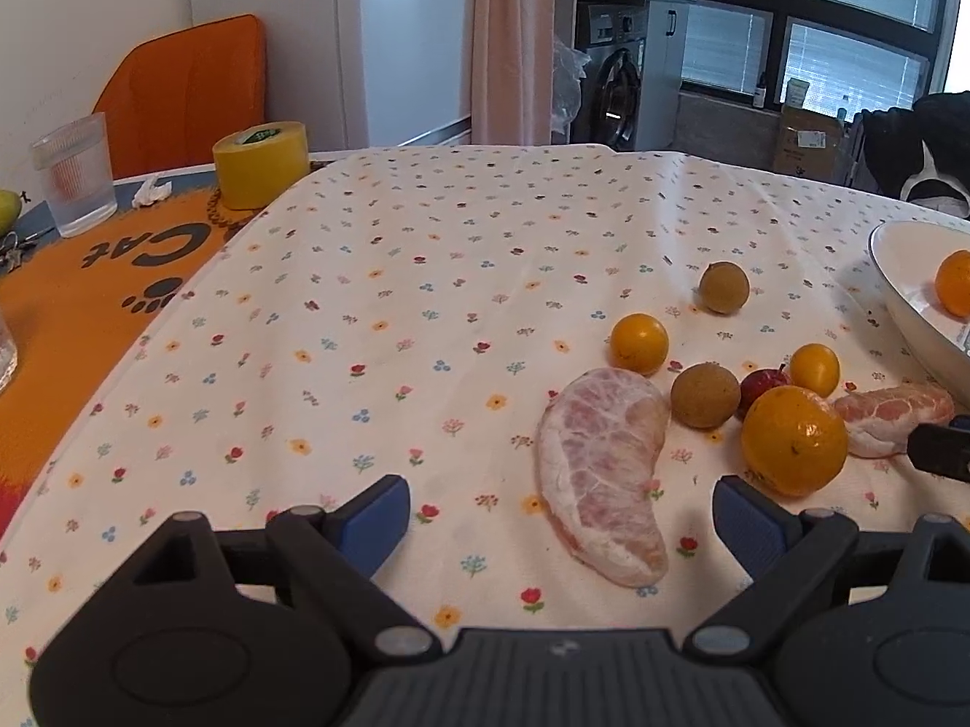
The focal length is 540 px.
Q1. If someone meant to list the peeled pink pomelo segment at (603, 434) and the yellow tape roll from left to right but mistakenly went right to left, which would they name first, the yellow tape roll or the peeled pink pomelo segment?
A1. the peeled pink pomelo segment

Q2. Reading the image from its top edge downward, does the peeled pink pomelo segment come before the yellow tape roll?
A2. no

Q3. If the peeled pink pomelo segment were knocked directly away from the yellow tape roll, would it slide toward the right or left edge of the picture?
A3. right

